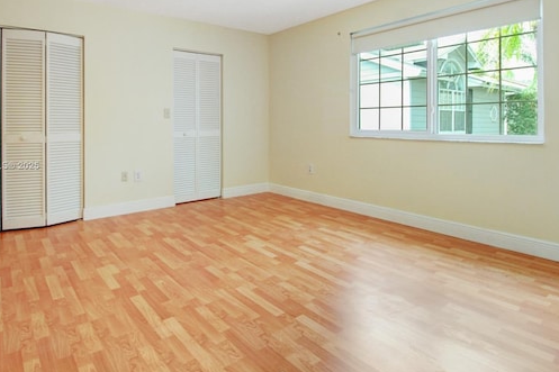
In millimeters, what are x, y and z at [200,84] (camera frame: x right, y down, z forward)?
(-1103, -1415, 5072)

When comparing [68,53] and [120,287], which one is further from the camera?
[68,53]

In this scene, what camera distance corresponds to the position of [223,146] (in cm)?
540

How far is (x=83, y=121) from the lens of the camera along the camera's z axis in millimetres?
4059

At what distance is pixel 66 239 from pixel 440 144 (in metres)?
3.76

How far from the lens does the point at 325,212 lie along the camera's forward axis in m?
4.66

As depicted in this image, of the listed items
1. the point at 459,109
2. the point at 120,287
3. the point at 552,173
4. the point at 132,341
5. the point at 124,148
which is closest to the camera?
the point at 132,341

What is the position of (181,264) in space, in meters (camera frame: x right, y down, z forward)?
(-0.77, 0.61, 2.91)

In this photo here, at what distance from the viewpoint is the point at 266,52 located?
5.75 m

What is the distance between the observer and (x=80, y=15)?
3902 millimetres

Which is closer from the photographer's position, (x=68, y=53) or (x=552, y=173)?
(x=552, y=173)

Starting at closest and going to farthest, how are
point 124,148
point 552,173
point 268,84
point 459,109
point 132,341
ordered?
point 132,341 < point 552,173 < point 459,109 < point 124,148 < point 268,84

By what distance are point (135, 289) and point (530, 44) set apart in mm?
3681

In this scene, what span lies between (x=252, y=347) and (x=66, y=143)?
329cm

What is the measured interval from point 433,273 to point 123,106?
3.71m

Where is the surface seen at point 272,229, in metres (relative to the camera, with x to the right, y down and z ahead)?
(-0.08, 0.45, 3.90)

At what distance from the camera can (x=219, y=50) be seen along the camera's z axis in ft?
16.9

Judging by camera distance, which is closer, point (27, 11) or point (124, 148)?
point (27, 11)

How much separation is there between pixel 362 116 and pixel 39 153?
3680mm

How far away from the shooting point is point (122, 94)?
430 centimetres

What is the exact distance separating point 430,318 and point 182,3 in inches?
155

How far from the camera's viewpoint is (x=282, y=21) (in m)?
4.98

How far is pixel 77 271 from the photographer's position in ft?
8.93
